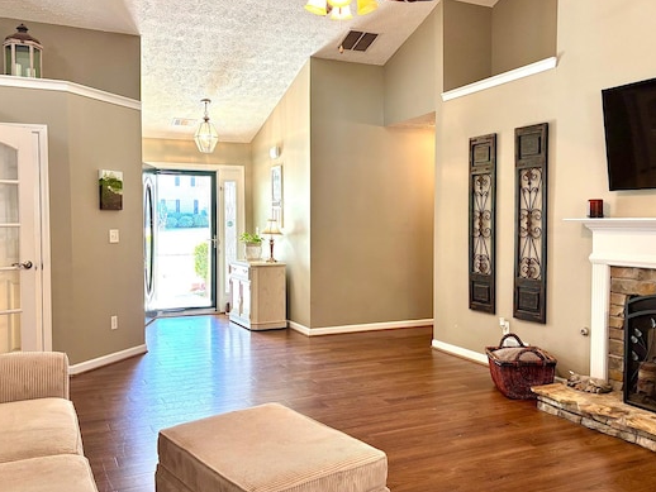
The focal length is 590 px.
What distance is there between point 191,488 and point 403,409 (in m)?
2.06

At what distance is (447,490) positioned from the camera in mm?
2810

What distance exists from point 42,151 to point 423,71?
12.1ft

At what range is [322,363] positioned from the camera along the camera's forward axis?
5.25 m

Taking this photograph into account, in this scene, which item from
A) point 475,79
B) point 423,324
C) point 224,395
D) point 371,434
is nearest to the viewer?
point 371,434

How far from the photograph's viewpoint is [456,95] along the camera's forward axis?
5.50 metres

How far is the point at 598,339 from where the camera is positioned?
4081 mm

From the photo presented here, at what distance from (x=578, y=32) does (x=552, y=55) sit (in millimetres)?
973

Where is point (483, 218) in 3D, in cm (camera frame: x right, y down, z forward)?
(139, -25, 525)

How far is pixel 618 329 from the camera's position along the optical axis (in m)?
3.98

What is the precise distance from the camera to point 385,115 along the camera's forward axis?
6.75 m

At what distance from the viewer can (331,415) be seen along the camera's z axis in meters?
3.87

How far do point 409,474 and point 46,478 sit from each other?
178 cm

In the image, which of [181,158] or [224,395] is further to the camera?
[181,158]

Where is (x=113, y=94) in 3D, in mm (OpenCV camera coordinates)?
(-1953, -1383, 5299)

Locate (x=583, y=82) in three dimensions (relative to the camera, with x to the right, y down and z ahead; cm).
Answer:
(183, -117, 418)

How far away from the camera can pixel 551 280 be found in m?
4.52

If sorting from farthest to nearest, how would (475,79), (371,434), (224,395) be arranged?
(475,79) > (224,395) > (371,434)

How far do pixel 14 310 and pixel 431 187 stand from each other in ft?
15.0

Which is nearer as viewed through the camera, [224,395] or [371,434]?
[371,434]

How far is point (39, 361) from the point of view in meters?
2.75

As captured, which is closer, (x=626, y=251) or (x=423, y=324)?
(x=626, y=251)

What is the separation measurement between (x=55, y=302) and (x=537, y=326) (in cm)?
387
